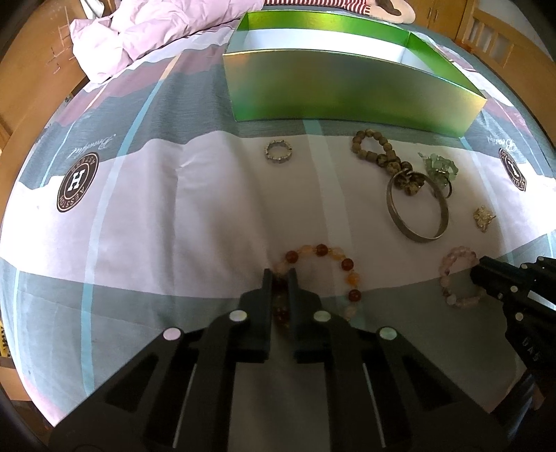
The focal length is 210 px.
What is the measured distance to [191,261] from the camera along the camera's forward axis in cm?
12.9

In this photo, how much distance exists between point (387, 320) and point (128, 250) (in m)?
0.187

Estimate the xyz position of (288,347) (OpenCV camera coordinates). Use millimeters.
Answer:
(6, 73, 107)

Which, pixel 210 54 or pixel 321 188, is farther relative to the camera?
pixel 210 54

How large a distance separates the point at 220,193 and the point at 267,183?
0.113 feet

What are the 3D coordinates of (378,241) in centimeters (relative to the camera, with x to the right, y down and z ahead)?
(6.8, 1.4, 13.4)

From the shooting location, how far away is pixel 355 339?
0.210 feet

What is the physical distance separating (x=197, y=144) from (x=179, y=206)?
60 mm

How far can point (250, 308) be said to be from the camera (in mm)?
86

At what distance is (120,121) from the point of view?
0.656 ft

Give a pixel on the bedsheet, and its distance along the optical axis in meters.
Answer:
[181,216], 0.142 meters

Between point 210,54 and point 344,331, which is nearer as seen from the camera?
point 344,331

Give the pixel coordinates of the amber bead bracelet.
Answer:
(321, 278)

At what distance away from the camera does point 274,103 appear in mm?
165

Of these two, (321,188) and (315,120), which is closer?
(321,188)

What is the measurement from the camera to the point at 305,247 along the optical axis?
133 mm

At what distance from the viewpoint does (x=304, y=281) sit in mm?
124

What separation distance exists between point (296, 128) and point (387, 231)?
115 millimetres

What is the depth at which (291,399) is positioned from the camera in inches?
3.64
